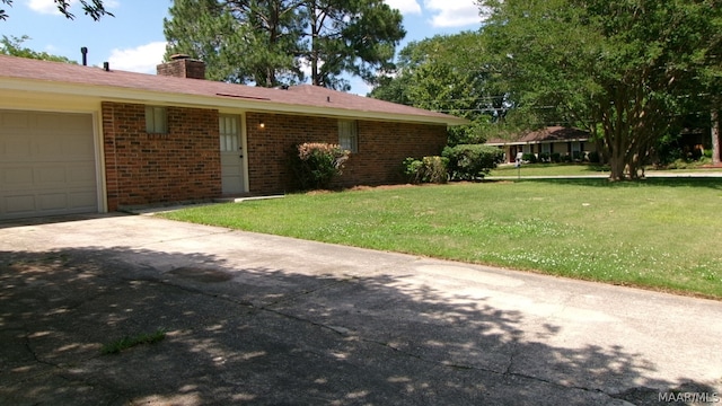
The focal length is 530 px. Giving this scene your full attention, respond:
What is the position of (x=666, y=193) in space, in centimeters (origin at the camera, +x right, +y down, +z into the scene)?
(827, -26, 1423)

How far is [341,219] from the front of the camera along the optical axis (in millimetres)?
9797

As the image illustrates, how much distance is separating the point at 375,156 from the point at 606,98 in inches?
340

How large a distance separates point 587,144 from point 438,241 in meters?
52.7

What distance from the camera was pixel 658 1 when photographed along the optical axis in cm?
1569

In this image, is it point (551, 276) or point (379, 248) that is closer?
point (551, 276)

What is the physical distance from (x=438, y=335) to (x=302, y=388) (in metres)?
1.28

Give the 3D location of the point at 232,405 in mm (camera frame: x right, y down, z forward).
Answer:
(-681, 1077, 2793)

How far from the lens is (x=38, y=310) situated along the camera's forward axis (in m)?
4.32

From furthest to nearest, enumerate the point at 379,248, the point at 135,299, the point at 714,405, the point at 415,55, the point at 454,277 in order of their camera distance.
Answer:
the point at 415,55 → the point at 379,248 → the point at 454,277 → the point at 135,299 → the point at 714,405

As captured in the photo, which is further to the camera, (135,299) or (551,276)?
(551,276)

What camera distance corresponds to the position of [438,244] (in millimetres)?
7410

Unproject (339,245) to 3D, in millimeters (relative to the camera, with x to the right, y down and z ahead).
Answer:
(-317, 609, 7559)

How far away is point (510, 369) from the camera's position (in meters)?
3.30

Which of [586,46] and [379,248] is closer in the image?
[379,248]

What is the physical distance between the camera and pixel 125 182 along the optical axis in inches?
448

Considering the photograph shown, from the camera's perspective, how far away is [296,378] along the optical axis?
3.14 metres

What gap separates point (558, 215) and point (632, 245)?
287 centimetres

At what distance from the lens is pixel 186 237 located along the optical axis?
7.99 metres

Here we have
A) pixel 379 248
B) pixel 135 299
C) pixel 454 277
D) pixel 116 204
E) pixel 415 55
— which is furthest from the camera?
pixel 415 55

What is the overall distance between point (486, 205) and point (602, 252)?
4.90 meters

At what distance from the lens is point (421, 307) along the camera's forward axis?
4.61m

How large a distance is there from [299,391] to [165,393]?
74 cm
